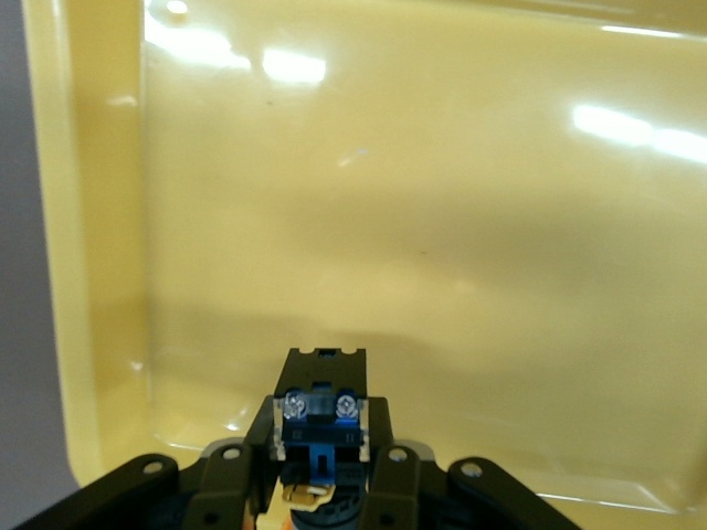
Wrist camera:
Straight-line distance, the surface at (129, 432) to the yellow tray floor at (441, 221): 178 millimetres.
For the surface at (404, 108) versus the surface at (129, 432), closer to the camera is the surface at (404, 108).
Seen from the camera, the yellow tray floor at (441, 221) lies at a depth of 181 millimetres.
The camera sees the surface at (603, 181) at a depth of 173 millimetres.
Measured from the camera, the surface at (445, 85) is 165 millimetres away.
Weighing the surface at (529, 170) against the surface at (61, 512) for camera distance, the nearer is the surface at (61, 512).
